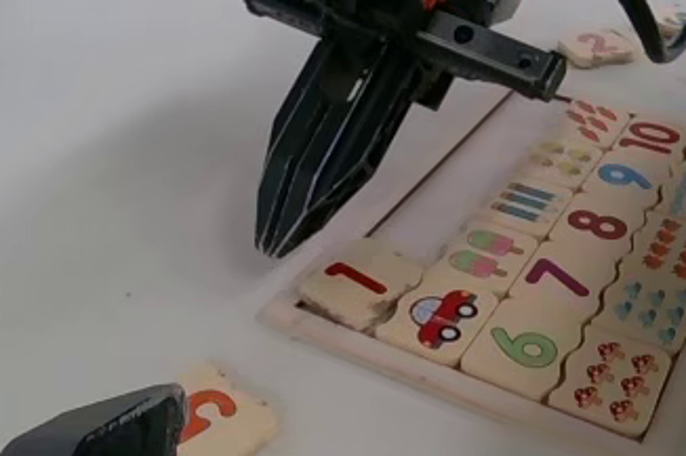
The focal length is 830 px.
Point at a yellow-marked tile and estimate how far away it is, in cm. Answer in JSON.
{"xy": [527, 339], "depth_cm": 25.4}
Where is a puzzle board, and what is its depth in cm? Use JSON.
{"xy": [626, 255], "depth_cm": 28.7}
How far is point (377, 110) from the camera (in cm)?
25.6
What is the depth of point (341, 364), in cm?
25.0
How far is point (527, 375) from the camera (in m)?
0.243
